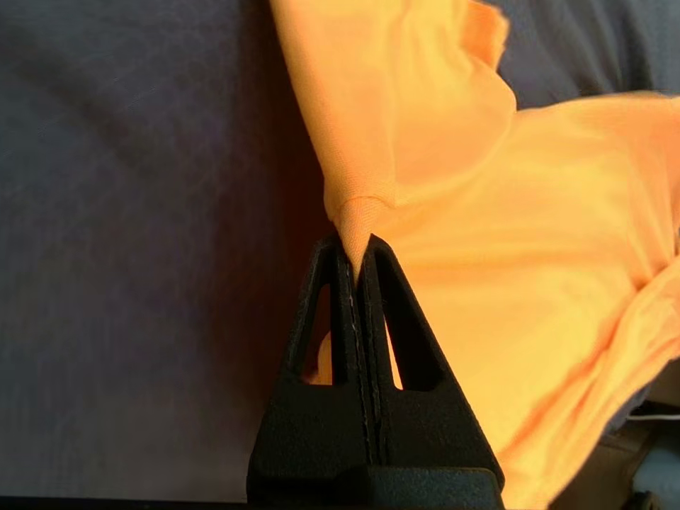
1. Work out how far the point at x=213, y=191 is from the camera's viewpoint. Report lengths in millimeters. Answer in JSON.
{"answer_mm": 151}
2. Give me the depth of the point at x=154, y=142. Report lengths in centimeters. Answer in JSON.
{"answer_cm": 13.7}
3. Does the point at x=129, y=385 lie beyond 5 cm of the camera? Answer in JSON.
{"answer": true}
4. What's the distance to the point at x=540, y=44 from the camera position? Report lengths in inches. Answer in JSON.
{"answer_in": 13.0}
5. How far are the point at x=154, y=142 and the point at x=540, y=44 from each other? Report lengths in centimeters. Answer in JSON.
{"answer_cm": 29.5}
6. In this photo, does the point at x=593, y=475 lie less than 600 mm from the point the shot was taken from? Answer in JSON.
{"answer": false}
